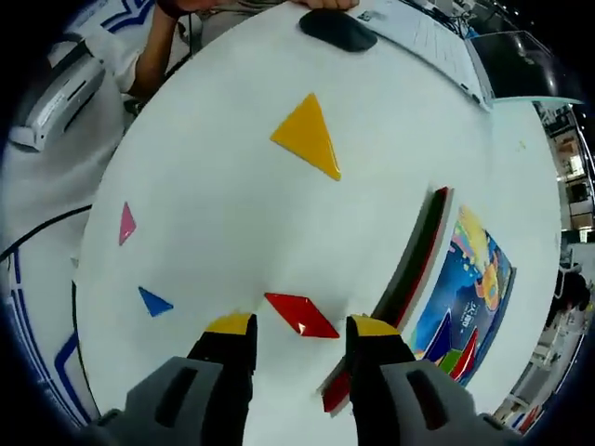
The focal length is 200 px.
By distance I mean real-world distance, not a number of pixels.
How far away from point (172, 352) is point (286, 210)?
6.30 inches

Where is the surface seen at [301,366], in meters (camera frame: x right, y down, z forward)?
(0.001, 0.110, 0.124)

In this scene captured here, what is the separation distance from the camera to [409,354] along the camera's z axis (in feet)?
0.20

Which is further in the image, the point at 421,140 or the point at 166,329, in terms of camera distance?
the point at 421,140

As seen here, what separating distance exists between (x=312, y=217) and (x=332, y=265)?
0.116 feet

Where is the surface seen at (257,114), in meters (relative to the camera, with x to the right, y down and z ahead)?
(-0.035, -0.088, 0.137)

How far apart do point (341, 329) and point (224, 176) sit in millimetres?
141

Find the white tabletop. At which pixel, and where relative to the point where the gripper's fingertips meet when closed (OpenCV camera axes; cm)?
(231, 231), offset (-5.8, -5.1, 0.1)

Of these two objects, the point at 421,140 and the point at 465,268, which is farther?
the point at 421,140

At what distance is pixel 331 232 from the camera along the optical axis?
0.437 feet

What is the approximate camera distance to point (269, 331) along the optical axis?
4.92 inches

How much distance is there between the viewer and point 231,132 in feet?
0.44

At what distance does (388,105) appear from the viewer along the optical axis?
0.15 meters

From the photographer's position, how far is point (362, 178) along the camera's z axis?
0.14 meters

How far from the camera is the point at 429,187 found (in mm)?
142

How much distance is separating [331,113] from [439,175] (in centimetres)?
11.2

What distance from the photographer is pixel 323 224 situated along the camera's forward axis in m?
0.13

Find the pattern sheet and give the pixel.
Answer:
(465, 298)
